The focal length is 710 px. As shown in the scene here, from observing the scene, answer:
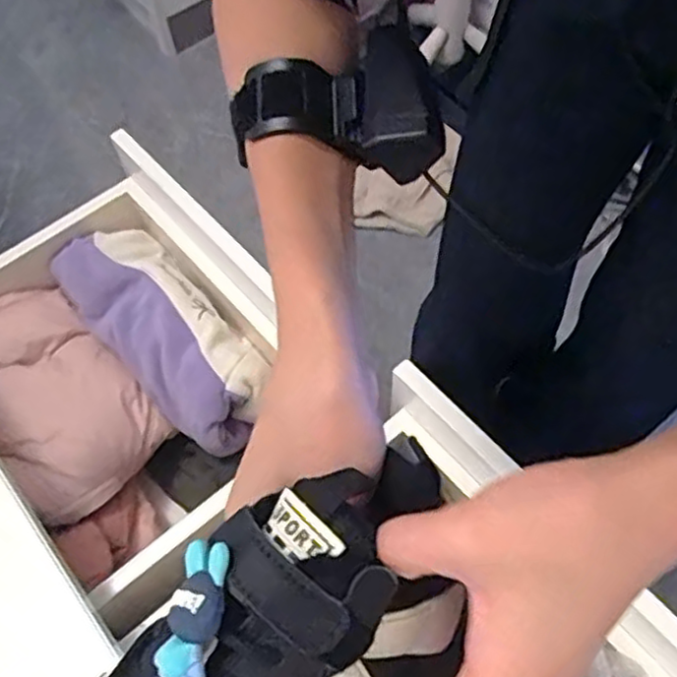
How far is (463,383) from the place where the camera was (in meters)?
0.683

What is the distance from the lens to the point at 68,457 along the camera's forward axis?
0.799 meters

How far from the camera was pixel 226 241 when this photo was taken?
989 mm

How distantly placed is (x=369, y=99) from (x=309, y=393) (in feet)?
0.458

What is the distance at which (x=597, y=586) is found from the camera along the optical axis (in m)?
0.215

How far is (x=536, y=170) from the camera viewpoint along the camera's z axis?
0.539m

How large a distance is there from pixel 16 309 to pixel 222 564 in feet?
2.533

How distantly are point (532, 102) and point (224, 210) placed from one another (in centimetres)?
91.6

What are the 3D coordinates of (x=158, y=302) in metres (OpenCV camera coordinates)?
(-0.221, -0.044, 0.874)

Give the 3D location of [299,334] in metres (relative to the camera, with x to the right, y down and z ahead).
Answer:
(-0.015, -0.002, 0.281)

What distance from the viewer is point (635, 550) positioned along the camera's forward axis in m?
0.215

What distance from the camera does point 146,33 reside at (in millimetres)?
1536

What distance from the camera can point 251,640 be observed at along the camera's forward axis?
0.221 m

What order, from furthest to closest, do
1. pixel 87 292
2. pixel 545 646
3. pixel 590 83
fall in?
pixel 87 292, pixel 590 83, pixel 545 646

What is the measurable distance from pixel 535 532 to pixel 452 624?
0.069m

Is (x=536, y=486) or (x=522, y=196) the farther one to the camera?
(x=522, y=196)

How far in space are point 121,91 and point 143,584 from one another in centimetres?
113.5

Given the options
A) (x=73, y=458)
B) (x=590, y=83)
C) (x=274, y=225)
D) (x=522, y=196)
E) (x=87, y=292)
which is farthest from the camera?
(x=87, y=292)

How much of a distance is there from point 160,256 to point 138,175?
0.365 ft

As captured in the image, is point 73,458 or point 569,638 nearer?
point 569,638

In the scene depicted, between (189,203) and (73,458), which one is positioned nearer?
(73,458)

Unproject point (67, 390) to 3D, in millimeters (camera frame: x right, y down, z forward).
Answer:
(-323, 62, 847)

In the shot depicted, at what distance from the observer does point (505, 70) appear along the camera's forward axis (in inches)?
20.31
